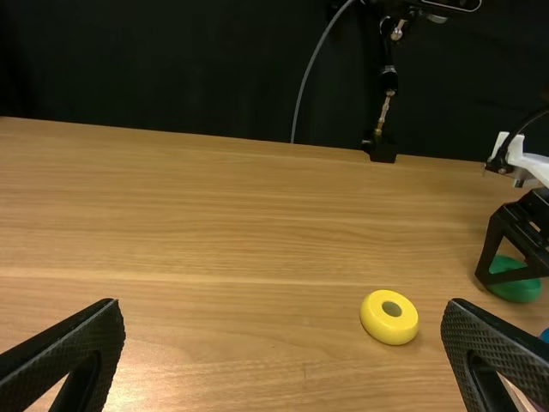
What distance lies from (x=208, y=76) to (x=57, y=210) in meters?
0.36

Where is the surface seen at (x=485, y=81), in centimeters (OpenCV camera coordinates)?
(41.6, -24.6, 66.3)

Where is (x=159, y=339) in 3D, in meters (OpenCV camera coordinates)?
(-0.088, 0.101, 0.249)

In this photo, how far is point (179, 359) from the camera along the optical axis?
0.24 metres

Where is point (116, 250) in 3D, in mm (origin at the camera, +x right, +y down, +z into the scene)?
(-155, 44, 322)

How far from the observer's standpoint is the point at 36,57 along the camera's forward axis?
56.3cm

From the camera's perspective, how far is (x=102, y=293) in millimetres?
276

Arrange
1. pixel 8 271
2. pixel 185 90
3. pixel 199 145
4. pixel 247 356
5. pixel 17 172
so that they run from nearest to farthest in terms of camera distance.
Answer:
1. pixel 247 356
2. pixel 8 271
3. pixel 17 172
4. pixel 199 145
5. pixel 185 90

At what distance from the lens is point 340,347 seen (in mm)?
265

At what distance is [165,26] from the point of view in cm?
55.5

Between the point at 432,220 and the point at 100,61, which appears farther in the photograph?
the point at 100,61

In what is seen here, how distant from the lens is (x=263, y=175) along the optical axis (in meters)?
0.50

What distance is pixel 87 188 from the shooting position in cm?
40.4

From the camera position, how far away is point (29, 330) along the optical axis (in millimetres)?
240

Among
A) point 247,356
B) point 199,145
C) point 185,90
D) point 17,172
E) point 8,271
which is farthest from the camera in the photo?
point 185,90

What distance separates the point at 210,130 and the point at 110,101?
18.6 centimetres

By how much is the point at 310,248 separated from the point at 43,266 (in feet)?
0.83

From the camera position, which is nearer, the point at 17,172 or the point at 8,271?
the point at 8,271

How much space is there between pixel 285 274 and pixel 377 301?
9.0 cm

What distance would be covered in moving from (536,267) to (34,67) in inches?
29.67

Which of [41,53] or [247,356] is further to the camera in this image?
[41,53]

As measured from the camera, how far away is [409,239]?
40.8 centimetres

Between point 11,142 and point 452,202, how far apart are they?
65.1cm
